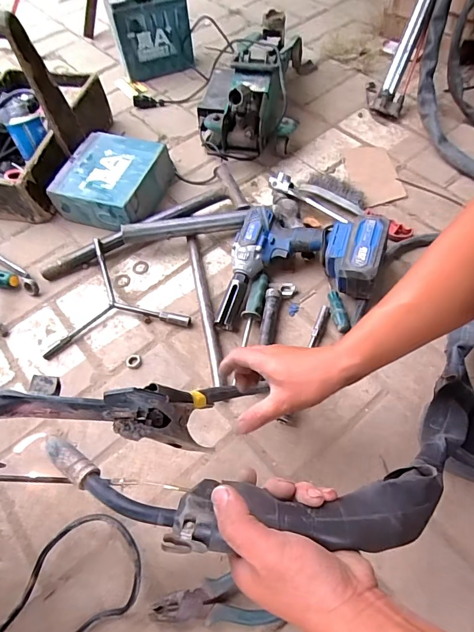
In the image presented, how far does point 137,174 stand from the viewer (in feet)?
2.49

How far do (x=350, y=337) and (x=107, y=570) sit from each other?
404 mm

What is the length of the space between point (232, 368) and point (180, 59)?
0.96 meters

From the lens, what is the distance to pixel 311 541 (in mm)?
255

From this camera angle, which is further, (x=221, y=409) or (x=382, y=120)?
(x=382, y=120)

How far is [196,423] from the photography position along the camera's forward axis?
22.59 inches

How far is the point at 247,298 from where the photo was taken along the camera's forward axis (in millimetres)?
666

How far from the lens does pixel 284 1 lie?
1273 mm

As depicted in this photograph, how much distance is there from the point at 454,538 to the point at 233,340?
15.65 inches

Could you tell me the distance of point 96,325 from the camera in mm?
680

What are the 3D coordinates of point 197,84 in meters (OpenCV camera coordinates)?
(-0.096, -0.572, 1.057)

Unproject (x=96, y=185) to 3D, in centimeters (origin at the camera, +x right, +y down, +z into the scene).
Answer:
(-25.0, -23.0, 76.1)

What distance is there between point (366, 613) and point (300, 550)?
0.165 feet

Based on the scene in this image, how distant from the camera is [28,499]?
54.3cm

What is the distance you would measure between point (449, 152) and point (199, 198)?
48.7 cm

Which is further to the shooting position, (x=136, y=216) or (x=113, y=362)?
(x=136, y=216)

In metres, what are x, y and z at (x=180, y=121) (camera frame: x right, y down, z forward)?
(-0.125, -0.442, 0.968)

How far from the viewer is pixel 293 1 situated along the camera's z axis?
1.28m

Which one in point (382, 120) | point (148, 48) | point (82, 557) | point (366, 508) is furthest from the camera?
point (148, 48)

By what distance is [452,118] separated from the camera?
2.850 feet

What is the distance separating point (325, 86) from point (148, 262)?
2.125 ft

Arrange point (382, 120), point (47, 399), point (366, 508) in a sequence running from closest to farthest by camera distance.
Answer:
point (366, 508) < point (47, 399) < point (382, 120)
